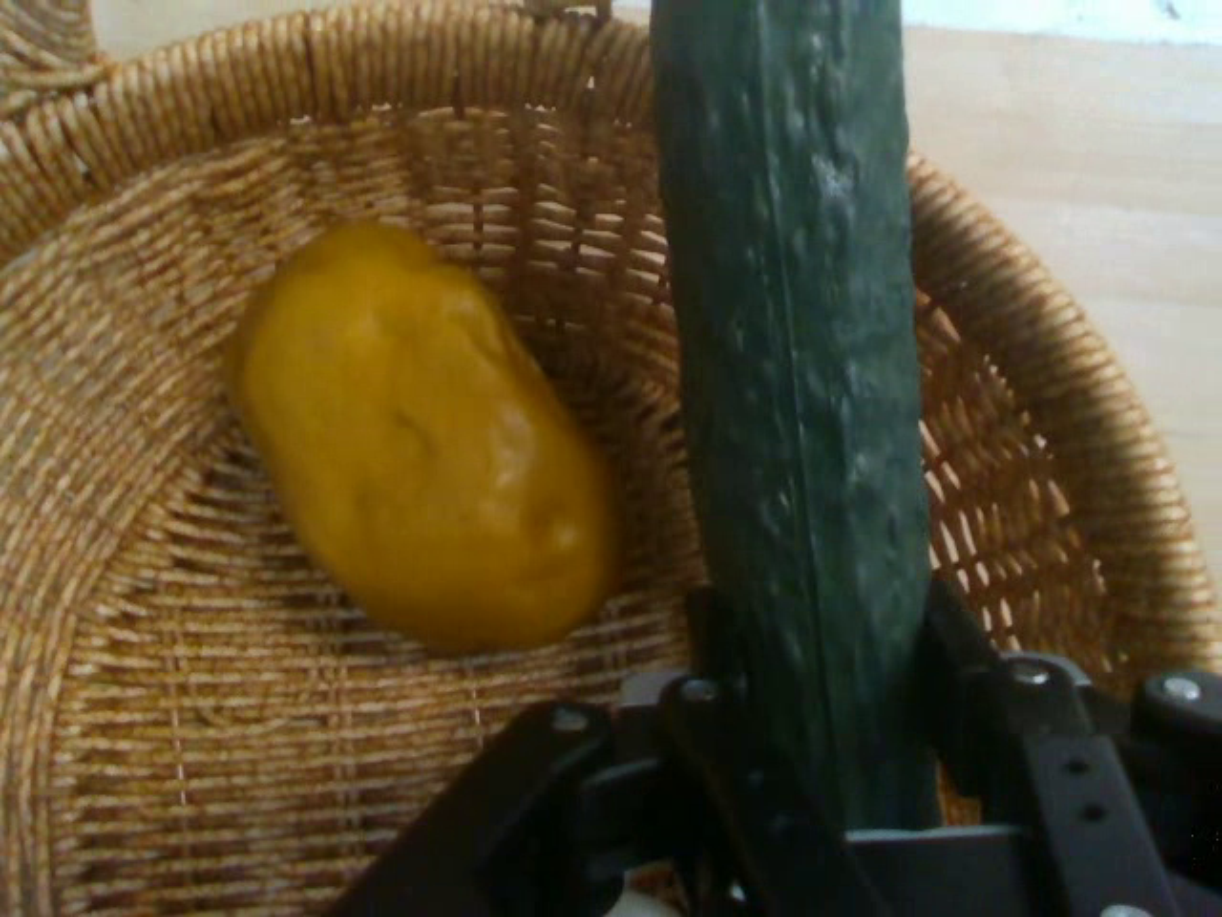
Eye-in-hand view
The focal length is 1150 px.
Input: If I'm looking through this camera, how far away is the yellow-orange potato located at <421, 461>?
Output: roughly 20.5 cm
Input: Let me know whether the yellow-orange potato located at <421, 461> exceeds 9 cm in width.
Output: no
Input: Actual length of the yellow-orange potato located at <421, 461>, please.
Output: roughly 8.7 cm
